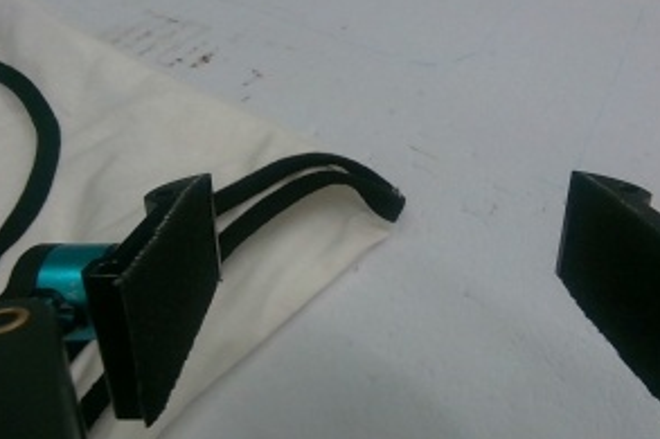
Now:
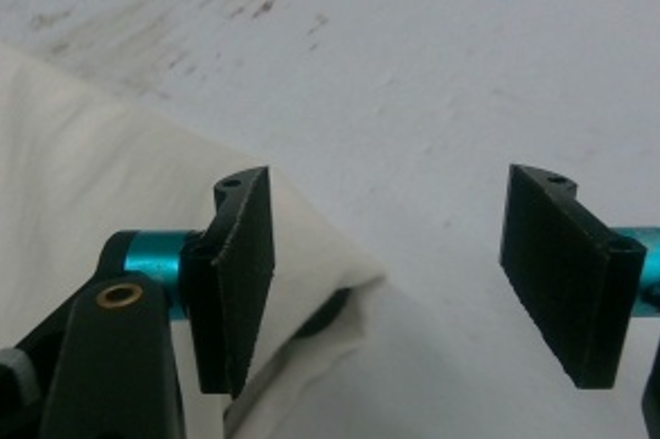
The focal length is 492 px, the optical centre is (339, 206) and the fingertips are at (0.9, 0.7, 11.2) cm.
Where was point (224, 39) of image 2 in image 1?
[160, 84]
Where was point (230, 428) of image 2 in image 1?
out of view
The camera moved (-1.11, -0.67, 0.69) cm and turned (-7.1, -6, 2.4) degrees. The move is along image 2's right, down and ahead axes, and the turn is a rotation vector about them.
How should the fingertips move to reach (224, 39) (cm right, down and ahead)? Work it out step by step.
Match in image 1: (160, 84)
Lens distortion: small
Corrected for the turn = (160, 84) rotated by (7.1, 6, -2.4) degrees = (205, 29)
Parallax in x = 205 - 224 = -19 px
Pixels from centre = 205 - 339 = -134 px
Depth = (focal length * move right - pixels from centre * move ahead) / parallax = (492 * (-1.11) - (-134) * 0.69) / (-19) = (-546.12 - (-92.46)) / (-19) = -453.66 / (-19) = 23.9 cm
Right of the camera = (x - centre x) * depth / focal length = (224 - 339) * 23.9 / 492 = -5.6 cm
Down from the camera = (y - centre y) * depth / focal length = (39 - 206) * 23.9 / 492 = -8.1 cm
Offset = (right, down, depth) - fingertips = (-5.6, -8.1, 23.9) - (0.9, 0.7, 11.2) = (-6.5, -8.8, 12.7) cm
Between the fingers? no
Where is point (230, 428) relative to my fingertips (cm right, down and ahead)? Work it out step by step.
Match in image 1: out of view, so can't triangulate
Depth by eye ~ 13.0 cm
Right of the camera = (x - centre x) * depth / focal length = (230 - 339) * 13.0 / 492 = -2.9 cm
Down from the camera = (y - centre y) * depth / focal length = (428 - 206) * 13.0 / 492 = 5.9 cm
Offset = (right, down, depth) - fingertips = (-2.9, 5.9, 13.0) - (0.9, 0.7, 11.2) = (-3.8, 5.2, 1.8) cm
Between the fingers? no
